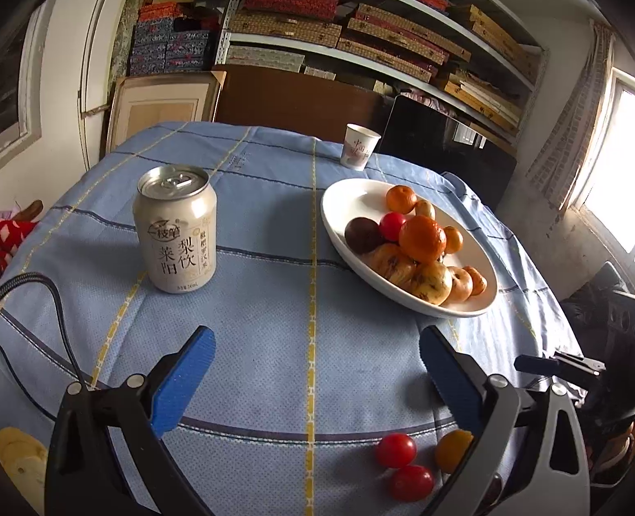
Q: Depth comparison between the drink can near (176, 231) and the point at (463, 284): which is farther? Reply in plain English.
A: Looks like the point at (463, 284).
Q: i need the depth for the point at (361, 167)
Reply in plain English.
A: 495 millimeters from the camera.
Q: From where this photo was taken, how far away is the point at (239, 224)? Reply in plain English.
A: It's roughly 271 millimeters from the lens.
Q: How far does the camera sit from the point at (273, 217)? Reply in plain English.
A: Its depth is about 296 millimeters.
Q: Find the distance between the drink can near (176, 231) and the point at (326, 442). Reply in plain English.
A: It's about 170 millimeters.
